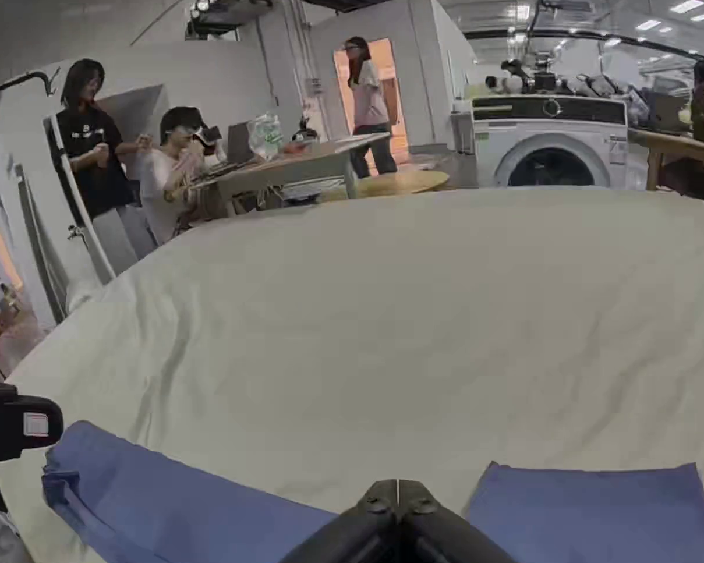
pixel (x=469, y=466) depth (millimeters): 199
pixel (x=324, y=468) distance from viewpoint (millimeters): 228
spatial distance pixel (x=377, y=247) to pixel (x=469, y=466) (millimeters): 463
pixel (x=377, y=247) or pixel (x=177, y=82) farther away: pixel (x=177, y=82)
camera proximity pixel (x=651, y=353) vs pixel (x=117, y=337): pixel (x=651, y=353)
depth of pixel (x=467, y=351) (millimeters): 305
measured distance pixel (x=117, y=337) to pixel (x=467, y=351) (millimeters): 641
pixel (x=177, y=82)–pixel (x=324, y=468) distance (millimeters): 5739
